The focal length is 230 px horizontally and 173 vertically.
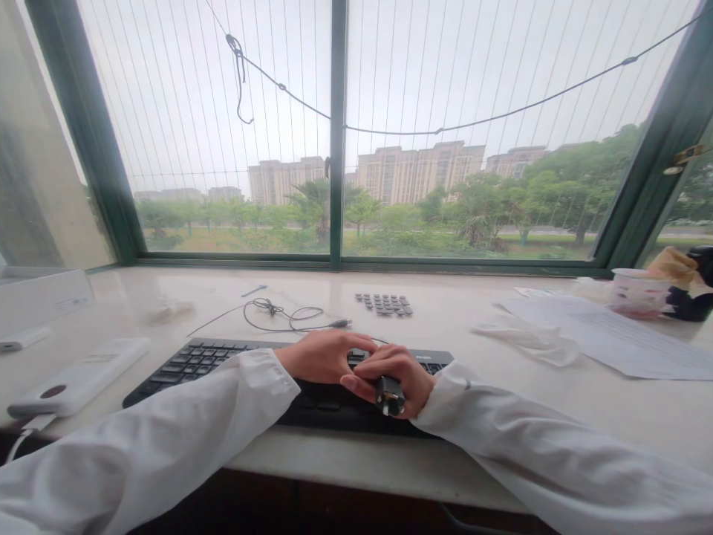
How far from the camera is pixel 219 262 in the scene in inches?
38.29

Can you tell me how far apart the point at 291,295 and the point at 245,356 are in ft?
1.240

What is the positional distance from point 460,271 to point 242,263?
2.964 ft

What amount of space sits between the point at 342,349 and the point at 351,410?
0.084 metres

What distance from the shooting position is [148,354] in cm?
33.7

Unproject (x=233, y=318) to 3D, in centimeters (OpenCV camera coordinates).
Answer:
(-27.3, 14.8, 47.7)

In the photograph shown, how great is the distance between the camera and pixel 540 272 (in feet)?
3.127

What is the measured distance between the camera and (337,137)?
2.347ft

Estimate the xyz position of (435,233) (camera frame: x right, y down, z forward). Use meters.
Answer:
(1.862, -1.100, 5.877)

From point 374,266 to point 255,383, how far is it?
735 millimetres

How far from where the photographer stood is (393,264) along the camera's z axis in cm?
94.2

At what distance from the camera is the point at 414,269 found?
0.931 m

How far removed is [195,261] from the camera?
97.4 centimetres

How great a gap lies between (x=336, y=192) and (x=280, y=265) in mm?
440

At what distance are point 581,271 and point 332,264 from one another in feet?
2.949

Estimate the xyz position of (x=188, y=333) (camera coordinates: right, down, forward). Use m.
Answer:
(-0.332, 0.172, 0.413)

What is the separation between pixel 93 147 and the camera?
0.699 metres

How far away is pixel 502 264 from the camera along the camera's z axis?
949 millimetres
